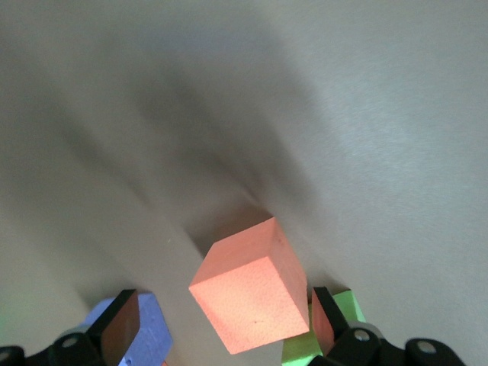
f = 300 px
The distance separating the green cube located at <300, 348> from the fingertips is 0.090 m.
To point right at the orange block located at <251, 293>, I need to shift 0.015 m right and 0.015 m down.
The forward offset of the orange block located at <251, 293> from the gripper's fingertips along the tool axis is 0.026 m.
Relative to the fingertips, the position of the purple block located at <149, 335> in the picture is lower.
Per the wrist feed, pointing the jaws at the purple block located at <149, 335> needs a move down.
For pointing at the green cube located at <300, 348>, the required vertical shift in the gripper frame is down.
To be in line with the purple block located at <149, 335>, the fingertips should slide 0.073 m left.
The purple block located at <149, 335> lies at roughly 0.259 m from the camera.
